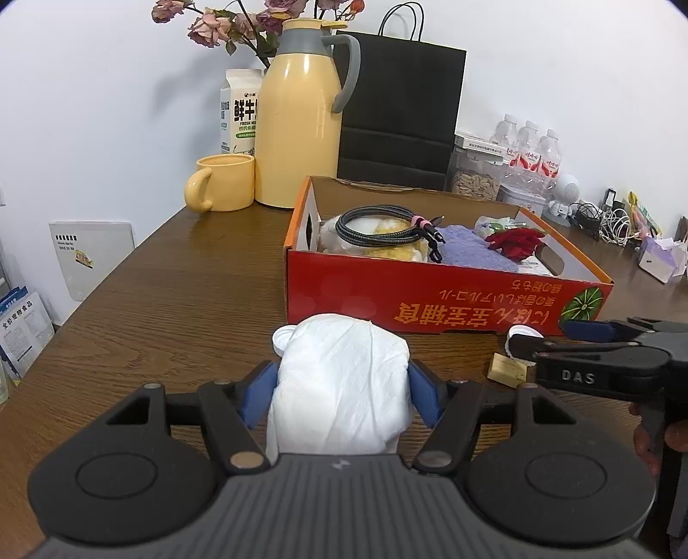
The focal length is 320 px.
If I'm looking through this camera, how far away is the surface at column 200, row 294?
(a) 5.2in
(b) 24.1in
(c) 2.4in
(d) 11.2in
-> (d) 11.2in
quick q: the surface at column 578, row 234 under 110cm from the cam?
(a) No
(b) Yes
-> (b) Yes
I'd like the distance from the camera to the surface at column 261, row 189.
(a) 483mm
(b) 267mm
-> (a) 483mm
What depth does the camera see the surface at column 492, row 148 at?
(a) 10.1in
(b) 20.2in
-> (b) 20.2in
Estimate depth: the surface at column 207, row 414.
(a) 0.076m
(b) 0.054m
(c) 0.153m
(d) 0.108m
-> (a) 0.076m
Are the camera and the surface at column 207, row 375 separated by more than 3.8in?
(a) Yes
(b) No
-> (a) Yes
